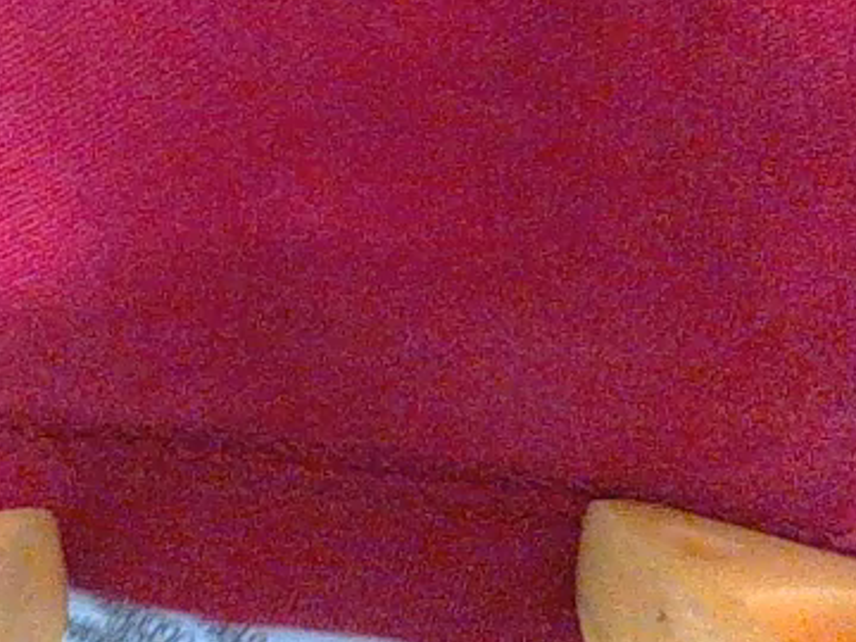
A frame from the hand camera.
The lateral and vertical move bringing the gripper in line with the stitched hem seen at column 305, row 493 is 2 mm left and 3 mm up.
